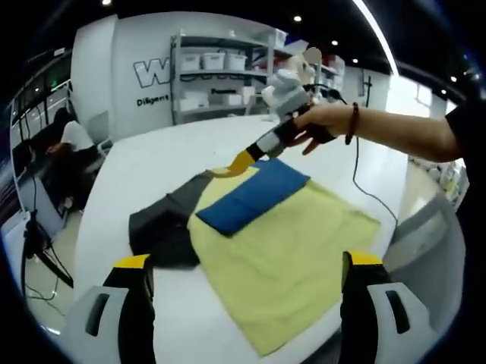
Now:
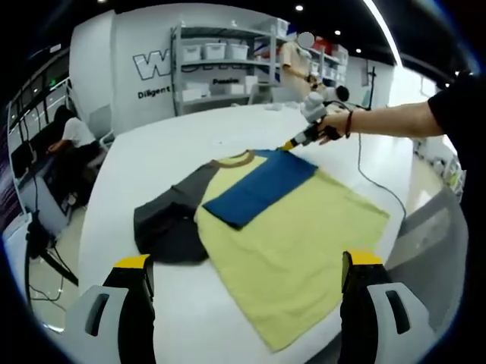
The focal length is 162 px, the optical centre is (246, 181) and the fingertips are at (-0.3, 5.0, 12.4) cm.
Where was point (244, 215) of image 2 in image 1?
[235, 224]
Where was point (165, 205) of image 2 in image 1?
[160, 212]
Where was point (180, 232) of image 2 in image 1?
[173, 238]
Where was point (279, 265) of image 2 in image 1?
[269, 272]
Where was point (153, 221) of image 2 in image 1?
[147, 227]
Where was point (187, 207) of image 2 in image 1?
[181, 215]
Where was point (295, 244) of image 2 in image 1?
[284, 252]
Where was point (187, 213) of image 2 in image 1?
[180, 221]
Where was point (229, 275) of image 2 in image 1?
[220, 281]
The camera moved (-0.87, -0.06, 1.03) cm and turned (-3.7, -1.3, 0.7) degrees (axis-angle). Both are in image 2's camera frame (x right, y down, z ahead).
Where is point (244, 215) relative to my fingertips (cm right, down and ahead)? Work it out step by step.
Same point in image 1: (235, 224)
Lens distortion: small
Corrected for the turn = (235, 224) rotated by (3.7, 1.3, -0.7) degrees = (239, 213)
Shift in x = 239 - 244 = -5 px, too small to triangulate
Estimated depth: about 29.2 cm
Right of the camera = (x - centre x) * depth / focal length = (244 - 246) * 29.2 / 162 = -0.4 cm
Down from the camera = (y - centre y) * depth / focal length = (215 - 181) * 29.2 / 162 = 6.1 cm
From the fingertips = (right, down, depth) - fingertips = (-0.4, 6.1, 29.2) - (-0.3, 5.0, 12.4) = (-0.1, 1.1, 16.8) cm
Between the fingers? no
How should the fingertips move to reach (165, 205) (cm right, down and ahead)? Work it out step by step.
Same point in image 1: (160, 212)
Lens distortion: too large to triangulate
Estimated depth: about 30.1 cm
Right of the camera: about -16.6 cm
Down from the camera: about 4.8 cm
From the fingertips = (right, down, depth) - fingertips = (-16.6, 4.8, 30.1) - (-0.3, 5.0, 12.4) = (-16.3, -0.2, 17.7) cm
Between the fingers? no
